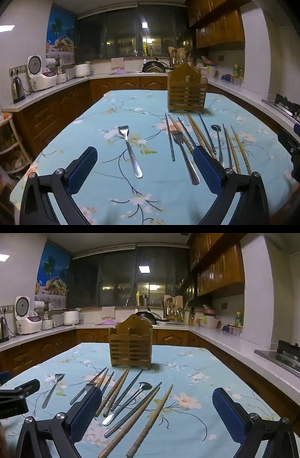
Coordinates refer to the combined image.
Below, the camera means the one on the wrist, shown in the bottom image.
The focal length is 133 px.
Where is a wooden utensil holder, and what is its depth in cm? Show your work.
Location: (130, 348)
Opposite edges: (108, 339), (152, 341)
Apparent size = √((152 - 108)² + (341 - 339)²) = 44 px
True size ≈ 15.1 cm
Distance = focal length · true size / apparent size = 133 · 15.1 / 44 = 45.6 cm
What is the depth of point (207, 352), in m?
0.684
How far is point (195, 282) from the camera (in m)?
1.978
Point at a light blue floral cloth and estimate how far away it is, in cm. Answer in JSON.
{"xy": [197, 374], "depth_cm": 41.5}
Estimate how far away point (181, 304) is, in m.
1.791
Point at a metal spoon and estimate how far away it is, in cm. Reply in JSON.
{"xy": [128, 402], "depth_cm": 26.8}
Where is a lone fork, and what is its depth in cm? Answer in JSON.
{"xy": [53, 389], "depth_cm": 26.6}
